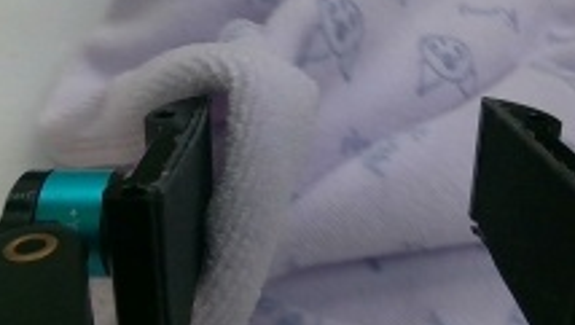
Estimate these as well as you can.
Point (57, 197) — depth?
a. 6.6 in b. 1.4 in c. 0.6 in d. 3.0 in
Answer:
d
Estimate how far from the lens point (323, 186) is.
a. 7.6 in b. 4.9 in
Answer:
b
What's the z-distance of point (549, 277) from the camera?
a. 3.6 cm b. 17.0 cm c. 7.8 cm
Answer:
c
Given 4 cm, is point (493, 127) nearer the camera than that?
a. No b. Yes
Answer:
a
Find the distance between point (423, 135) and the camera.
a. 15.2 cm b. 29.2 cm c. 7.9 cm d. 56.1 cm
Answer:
a
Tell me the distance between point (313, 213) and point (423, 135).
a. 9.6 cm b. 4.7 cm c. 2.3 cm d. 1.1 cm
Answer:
b
